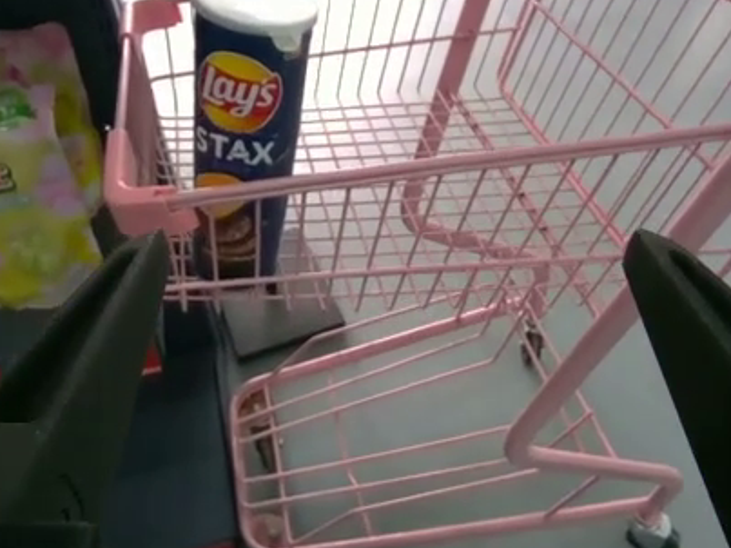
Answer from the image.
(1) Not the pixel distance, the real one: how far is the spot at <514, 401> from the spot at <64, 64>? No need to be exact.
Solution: 34 inches
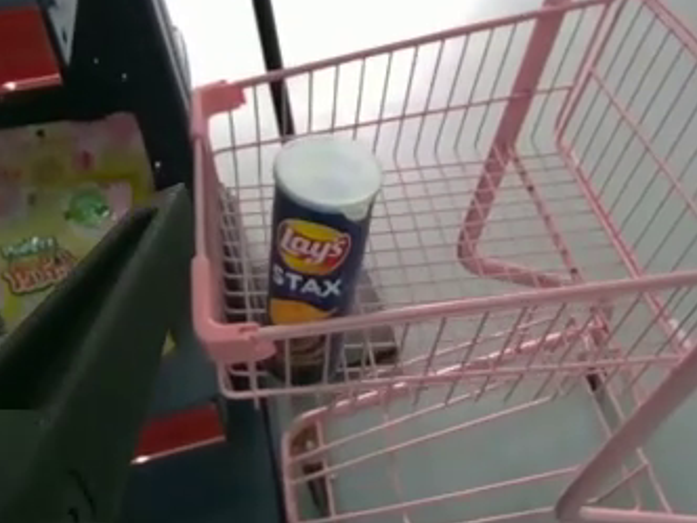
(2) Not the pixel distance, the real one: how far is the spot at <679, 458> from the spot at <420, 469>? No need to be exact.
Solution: 17 inches
